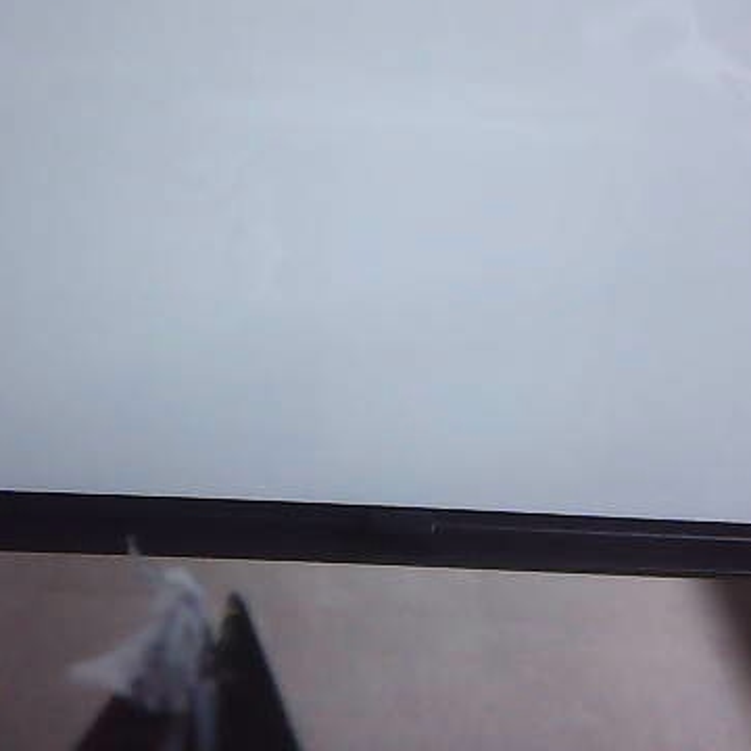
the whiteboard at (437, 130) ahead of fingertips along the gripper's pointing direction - 12.4 inches
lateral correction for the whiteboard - right
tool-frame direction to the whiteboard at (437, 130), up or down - down
